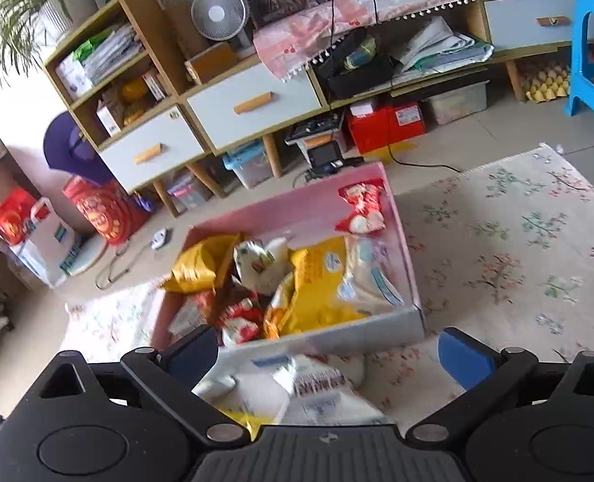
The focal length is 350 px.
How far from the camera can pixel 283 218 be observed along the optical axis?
0.415 meters

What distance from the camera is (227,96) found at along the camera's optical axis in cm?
95.4

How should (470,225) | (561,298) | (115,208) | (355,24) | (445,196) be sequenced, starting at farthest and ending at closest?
1. (115,208)
2. (355,24)
3. (445,196)
4. (470,225)
5. (561,298)

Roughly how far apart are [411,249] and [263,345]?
165 mm

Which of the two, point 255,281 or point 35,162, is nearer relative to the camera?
point 255,281

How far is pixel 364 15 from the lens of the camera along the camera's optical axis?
79.7 cm

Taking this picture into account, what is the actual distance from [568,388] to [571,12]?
122.4cm

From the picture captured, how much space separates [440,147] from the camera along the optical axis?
3.100 feet

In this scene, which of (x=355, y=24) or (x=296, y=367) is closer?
(x=296, y=367)

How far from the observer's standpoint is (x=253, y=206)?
1.340ft

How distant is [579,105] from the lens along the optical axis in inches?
30.83

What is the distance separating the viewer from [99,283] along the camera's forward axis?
1.259 metres

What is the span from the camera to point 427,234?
32.4 centimetres

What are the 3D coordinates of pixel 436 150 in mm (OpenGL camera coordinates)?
(402, 266, -942)

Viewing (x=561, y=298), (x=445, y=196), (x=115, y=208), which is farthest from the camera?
(x=115, y=208)

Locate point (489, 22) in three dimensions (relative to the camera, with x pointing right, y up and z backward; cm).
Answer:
(52.8, 62.9, -74.5)

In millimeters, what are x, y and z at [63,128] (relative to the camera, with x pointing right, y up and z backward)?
(-897, 423, -1070)

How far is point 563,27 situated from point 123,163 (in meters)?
1.516

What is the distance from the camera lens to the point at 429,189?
1.203ft

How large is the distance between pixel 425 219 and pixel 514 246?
0.097 meters

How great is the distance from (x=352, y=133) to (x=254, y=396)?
35.82 inches

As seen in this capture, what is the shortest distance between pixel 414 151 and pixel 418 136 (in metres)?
0.082

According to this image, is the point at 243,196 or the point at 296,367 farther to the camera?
the point at 243,196
